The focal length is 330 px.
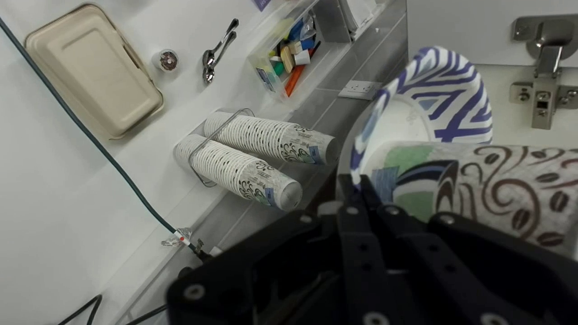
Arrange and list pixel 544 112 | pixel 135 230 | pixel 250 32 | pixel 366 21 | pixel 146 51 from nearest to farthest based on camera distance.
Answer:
1. pixel 544 112
2. pixel 146 51
3. pixel 135 230
4. pixel 250 32
5. pixel 366 21

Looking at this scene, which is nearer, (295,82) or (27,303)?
(27,303)

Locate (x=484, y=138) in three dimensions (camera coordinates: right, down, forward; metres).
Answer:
(0.121, -0.016, 0.208)

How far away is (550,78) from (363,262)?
0.299 metres

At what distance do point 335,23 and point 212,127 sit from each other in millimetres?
526

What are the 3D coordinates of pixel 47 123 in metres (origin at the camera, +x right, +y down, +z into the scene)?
(-0.469, -0.078, 0.638)

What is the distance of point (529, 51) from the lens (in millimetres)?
290

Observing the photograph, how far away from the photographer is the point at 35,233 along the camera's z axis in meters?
0.669

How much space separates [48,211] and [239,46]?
0.593 metres

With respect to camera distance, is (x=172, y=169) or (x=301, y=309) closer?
(x=301, y=309)

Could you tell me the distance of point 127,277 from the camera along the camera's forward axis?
2.585ft

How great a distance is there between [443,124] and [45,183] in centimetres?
74.1

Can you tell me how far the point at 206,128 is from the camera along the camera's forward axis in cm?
86.6

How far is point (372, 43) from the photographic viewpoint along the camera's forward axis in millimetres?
1056

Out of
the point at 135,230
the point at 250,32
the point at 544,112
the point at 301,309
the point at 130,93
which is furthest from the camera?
the point at 250,32

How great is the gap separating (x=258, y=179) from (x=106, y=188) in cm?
36.8

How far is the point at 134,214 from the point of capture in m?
0.807

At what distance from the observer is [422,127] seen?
0.216m

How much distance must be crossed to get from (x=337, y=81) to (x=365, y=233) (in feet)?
3.081

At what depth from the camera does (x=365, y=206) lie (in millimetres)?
138

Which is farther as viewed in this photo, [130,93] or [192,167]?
[192,167]

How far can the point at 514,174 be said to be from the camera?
0.440 ft

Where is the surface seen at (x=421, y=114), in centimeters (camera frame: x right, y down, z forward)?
(8.3, -3.1, 21.1)
